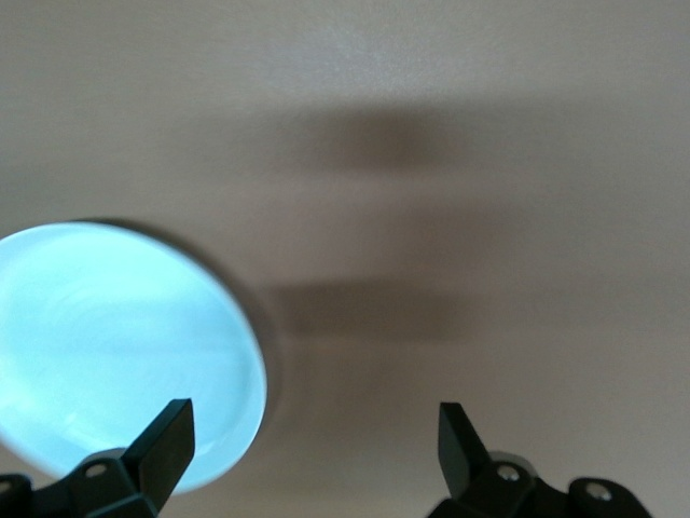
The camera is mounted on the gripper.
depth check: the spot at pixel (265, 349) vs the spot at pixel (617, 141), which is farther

spot at pixel (265, 349)

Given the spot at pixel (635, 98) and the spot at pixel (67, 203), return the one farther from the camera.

spot at pixel (67, 203)

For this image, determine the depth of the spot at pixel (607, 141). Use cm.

20

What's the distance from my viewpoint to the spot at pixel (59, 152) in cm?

22

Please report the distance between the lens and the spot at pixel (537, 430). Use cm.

26

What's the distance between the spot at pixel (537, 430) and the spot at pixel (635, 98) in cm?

20

